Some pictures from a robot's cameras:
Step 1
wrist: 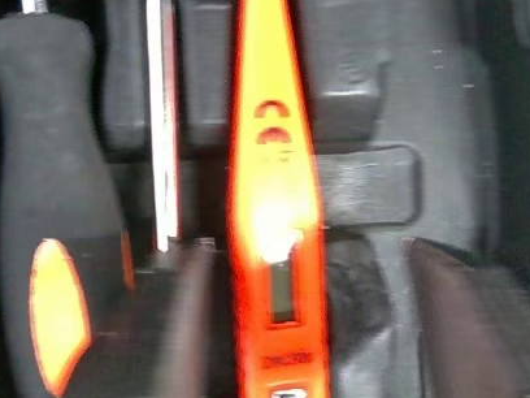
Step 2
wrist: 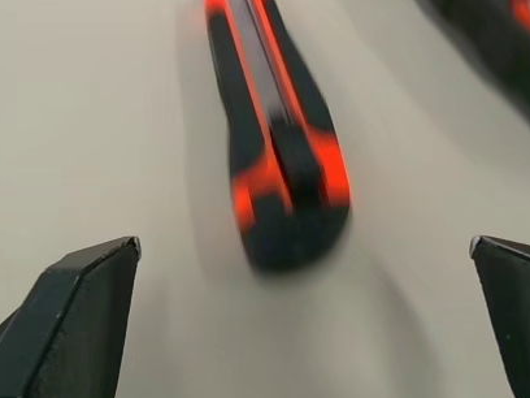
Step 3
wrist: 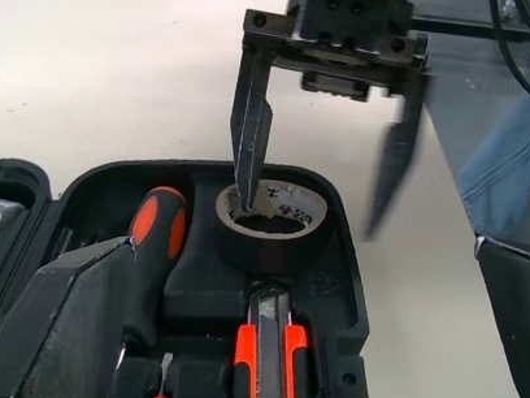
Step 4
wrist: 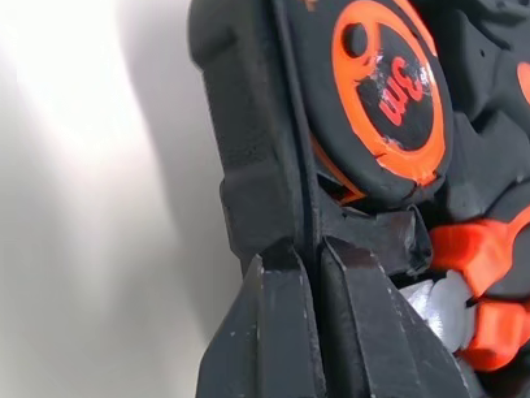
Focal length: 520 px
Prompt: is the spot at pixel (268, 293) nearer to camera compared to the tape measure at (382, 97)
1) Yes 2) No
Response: 1

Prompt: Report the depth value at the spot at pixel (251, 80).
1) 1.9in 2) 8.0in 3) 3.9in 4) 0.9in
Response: 3

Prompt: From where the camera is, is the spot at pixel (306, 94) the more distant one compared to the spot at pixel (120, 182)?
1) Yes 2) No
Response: 2

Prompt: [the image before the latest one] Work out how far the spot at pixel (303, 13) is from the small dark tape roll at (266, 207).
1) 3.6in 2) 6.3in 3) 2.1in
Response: 1

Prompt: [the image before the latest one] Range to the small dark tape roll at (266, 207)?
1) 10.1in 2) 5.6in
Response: 1

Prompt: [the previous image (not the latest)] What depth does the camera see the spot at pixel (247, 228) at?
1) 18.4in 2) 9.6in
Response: 2

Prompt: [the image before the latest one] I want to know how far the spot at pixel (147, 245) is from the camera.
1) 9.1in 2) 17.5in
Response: 1

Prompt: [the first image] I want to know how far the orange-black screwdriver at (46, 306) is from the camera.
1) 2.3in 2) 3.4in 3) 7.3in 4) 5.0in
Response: 2

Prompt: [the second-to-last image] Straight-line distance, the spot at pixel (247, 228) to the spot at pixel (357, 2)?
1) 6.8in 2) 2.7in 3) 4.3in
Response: 3

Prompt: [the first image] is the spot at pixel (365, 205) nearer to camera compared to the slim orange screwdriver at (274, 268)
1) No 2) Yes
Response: 1

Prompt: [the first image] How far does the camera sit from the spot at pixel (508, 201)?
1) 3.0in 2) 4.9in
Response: 2

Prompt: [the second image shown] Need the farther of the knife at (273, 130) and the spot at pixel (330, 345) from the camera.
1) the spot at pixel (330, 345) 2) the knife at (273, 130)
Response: 2

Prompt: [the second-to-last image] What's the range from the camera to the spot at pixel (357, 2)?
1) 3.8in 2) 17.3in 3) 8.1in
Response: 3

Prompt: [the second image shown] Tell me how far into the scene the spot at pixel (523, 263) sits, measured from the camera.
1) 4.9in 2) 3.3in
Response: 2

